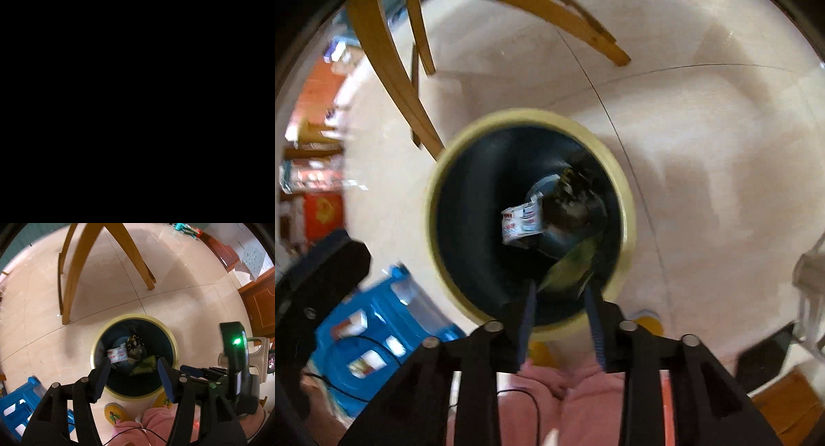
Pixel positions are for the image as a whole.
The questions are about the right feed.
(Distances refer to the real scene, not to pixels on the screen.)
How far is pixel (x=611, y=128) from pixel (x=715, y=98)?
28.8 centimetres

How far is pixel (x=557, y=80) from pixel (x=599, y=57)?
12.2 centimetres

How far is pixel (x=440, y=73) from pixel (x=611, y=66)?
53.7 centimetres

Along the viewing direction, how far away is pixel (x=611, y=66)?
36.1 centimetres

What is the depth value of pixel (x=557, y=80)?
39.5 centimetres

